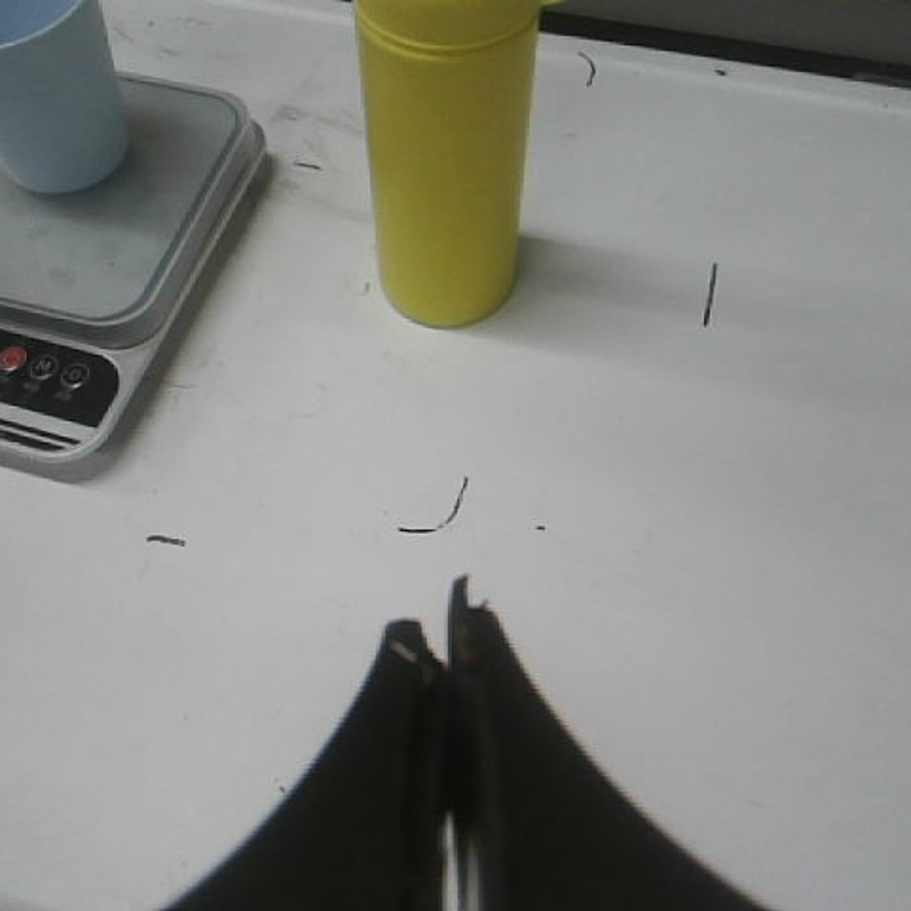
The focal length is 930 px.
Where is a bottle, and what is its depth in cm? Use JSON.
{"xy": [446, 65], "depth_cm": 30.6}
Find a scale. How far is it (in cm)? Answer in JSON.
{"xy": [0, 317], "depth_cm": 39.9}
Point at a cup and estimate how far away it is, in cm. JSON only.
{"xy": [25, 71], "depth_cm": 34.9}
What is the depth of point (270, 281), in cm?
43.8
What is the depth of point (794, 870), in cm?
30.6
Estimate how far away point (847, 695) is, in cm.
33.5
